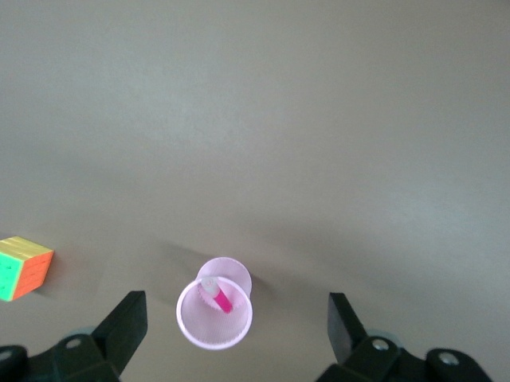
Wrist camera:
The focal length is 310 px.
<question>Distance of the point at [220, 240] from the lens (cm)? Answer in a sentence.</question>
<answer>It's about 45.9 centimetres away.</answer>
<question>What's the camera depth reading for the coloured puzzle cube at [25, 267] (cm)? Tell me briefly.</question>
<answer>Roughly 41.1 centimetres from the viewpoint.</answer>
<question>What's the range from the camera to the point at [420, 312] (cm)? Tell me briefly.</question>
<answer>46.2 centimetres.</answer>
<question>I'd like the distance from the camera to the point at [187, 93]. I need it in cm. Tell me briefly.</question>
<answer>Depth: 44.4 centimetres.</answer>
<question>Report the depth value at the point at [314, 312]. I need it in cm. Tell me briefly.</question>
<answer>Looks like 46.4 centimetres.</answer>
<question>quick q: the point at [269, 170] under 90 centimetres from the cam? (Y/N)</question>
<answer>Y</answer>
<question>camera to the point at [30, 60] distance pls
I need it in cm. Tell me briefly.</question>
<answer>Depth: 44.4 centimetres.</answer>
